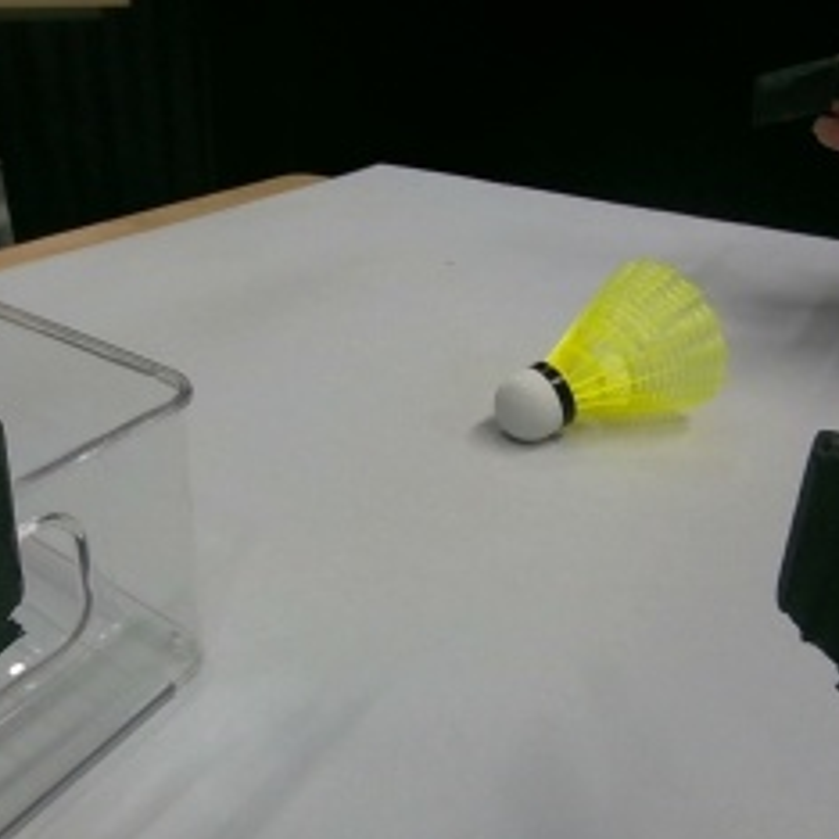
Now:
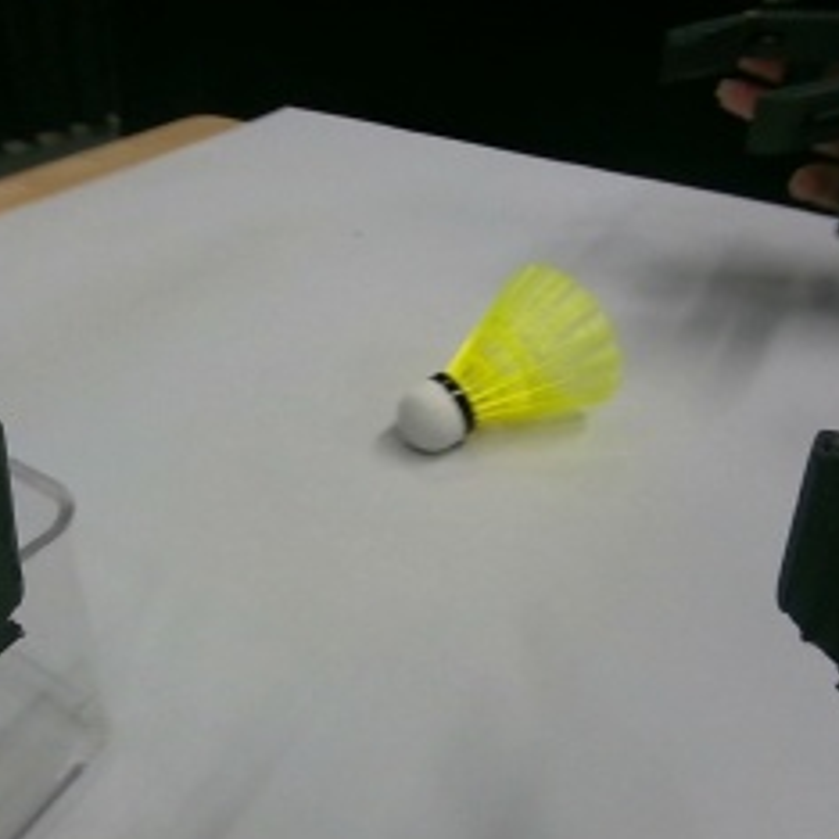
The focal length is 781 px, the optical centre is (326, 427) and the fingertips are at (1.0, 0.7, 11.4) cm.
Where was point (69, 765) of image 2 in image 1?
[162, 687]
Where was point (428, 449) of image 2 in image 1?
[525, 439]
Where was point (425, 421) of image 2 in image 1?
[523, 408]
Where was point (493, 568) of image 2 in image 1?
[594, 546]
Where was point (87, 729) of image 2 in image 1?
[180, 658]
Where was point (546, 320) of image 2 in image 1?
[648, 311]
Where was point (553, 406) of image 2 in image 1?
[655, 401]
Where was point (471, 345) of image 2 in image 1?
[571, 336]
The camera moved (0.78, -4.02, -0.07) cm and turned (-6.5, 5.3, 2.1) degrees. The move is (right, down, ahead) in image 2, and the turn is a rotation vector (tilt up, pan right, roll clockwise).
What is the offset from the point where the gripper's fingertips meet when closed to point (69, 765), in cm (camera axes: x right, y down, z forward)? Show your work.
In image 1: (162, 687)
Lens distortion: small
Without the rotation = (162, 687) rotated by (6.5, -5.3, -2.1) degrees = (99, 604)
Parallax in y = 604 - 765 = -161 px
Pixels from centre = 604 - 427 = 177 px
Depth = (focal length * move down - pixels from centre * move ahead) / parallax = (781 * (-4.02) - 177 * (-0.07)) / (-161) = (-3139.62 - (-12.39)) / (-161) = -3127.23 / (-161) = 19.4 cm
Right of the camera = (x - centre x) * depth / focal length = (69 - 326) * 19.4 / 781 = -6.4 cm
Down from the camera = (y - centre y) * depth / focal length = (765 - 427) * 19.4 / 781 = 8.4 cm
Offset = (right, down, depth) - fingertips = (-6.4, 8.4, 19.4) - (1.0, 0.7, 11.4) = (-7.4, 7.7, 8.0) cm
Would closing now pinch that exact spot? no
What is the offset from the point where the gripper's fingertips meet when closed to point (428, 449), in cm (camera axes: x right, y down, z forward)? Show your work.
In image 1: (525, 439)
Lens distortion: small
Without the rotation = (525, 439) rotated by (6.5, -5.3, -2.1) degrees = (449, 345)
Parallax in y = 345 - 449 = -104 px
Pixels from centre = 345 - 427 = -82 px
Depth = (focal length * move down - pixels from centre * move ahead) / parallax = (781 * (-4.02) - (-82) * (-0.07)) / (-104) = (-3139.62 - 5.74) / (-104) = -3145.36 / (-104) = 30.2 cm
Right of the camera = (x - centre x) * depth / focal length = (428 - 326) * 30.2 / 781 = 3.9 cm
Down from the camera = (y - centre y) * depth / focal length = (449 - 427) * 30.2 / 781 = 0.9 cm
Offset = (right, down, depth) - fingertips = (3.9, 0.9, 30.2) - (1.0, 0.7, 11.4) = (2.9, 0.2, 18.8) cm
Would closing now pinch that exact spot? no
